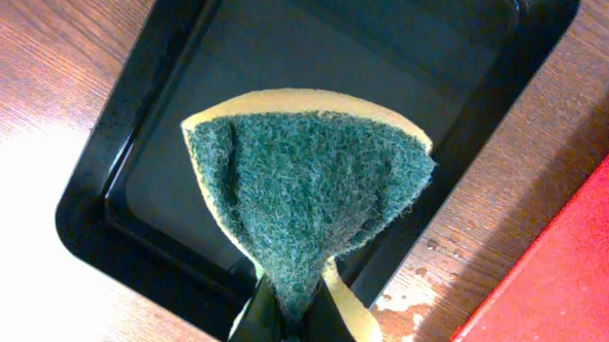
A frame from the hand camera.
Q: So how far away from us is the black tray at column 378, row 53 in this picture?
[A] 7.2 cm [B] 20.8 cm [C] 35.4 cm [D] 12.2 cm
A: B
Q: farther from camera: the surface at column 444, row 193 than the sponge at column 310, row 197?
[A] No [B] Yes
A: B
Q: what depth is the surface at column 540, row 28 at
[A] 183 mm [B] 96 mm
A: A
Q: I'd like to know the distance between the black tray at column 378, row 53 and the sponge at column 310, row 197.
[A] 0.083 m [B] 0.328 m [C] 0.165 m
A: C
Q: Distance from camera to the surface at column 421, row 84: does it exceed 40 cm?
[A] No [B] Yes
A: A
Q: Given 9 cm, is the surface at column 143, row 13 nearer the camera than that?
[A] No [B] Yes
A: A
